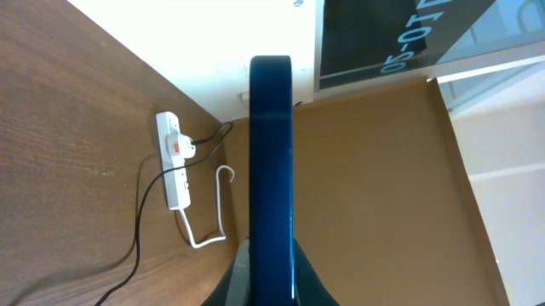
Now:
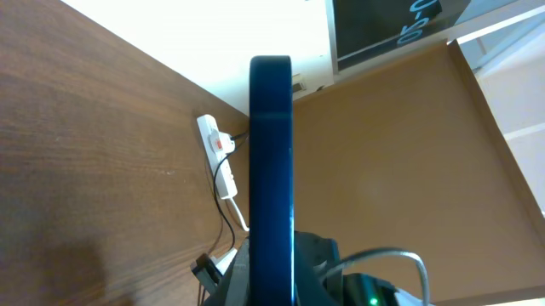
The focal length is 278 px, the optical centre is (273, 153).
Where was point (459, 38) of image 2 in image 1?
[439, 77]
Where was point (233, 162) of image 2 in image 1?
[191, 170]
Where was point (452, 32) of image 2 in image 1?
[433, 71]
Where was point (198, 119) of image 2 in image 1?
[158, 115]
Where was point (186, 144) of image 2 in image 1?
[135, 142]
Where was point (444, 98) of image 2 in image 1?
[419, 133]
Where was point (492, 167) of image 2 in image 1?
[456, 208]
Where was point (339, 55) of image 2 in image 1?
[322, 73]
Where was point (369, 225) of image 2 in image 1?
[328, 253]
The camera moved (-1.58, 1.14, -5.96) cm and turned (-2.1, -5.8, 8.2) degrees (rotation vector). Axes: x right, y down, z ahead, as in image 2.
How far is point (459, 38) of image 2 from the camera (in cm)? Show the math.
Same point in image 1: (439, 77)
Lens distortion: small
Without the rotation = (439, 77) rotated by (2.1, 5.8, -8.2) degrees = (467, 33)
Disparity in x = 467 − 459 = 8 px, too small to triangulate
Depth by eye ≈ 96.7 cm
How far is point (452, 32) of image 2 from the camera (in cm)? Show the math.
Same point in image 1: (433, 71)
Lens distortion: small
Without the rotation = (433, 71) rotated by (2.1, 5.8, -8.2) degrees = (460, 28)
Disparity in x = 460 − 452 = 8 px, too small to triangulate
Depth by eye ≈ 96.6 cm
